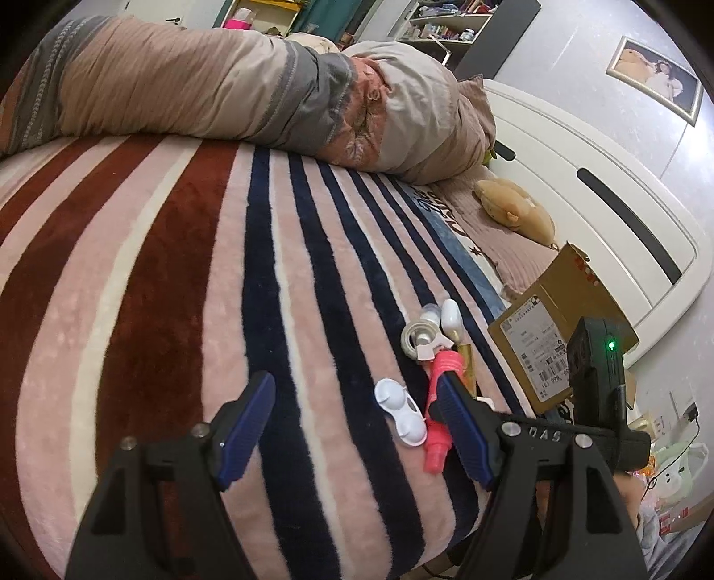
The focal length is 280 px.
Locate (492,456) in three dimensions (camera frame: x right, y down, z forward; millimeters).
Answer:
(41, 46, 65)

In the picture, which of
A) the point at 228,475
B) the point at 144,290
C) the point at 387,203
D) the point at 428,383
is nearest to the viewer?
the point at 228,475

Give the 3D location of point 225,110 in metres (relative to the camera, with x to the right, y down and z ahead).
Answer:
(-0.224, -0.328, 0.344)

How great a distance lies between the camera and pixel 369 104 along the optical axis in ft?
1.530

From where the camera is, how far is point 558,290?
26.8cm

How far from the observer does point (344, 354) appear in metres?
0.230

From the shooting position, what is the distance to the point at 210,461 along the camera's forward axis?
62 millimetres

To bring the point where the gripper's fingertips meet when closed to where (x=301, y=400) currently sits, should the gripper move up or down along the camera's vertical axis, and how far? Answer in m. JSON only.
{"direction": "down", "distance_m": 0.035}

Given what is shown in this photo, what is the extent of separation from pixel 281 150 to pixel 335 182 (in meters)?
0.146

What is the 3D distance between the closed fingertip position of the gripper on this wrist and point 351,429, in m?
0.080

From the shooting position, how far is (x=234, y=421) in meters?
0.080

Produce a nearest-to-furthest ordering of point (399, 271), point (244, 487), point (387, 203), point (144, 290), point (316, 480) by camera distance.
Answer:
point (244, 487)
point (316, 480)
point (144, 290)
point (399, 271)
point (387, 203)

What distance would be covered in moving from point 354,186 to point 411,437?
1.546 feet

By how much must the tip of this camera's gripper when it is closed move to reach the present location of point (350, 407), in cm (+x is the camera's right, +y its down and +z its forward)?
(-0.4, 4.5, 6.7)

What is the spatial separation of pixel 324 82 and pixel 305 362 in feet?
1.641

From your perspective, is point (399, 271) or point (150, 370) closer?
point (150, 370)

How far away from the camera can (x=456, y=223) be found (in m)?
0.632

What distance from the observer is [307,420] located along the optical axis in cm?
17.4

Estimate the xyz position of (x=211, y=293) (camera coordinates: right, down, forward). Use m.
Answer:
(-0.120, -0.007, 0.205)

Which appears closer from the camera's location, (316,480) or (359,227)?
(316,480)

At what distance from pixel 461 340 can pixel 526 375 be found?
117mm

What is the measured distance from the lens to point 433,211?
0.628m

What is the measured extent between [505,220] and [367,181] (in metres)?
0.337

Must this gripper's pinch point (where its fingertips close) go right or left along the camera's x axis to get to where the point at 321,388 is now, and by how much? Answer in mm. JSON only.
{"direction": "left", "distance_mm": 25}

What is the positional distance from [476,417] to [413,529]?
0.459ft

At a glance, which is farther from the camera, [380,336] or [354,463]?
[380,336]

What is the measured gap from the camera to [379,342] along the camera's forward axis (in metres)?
0.258
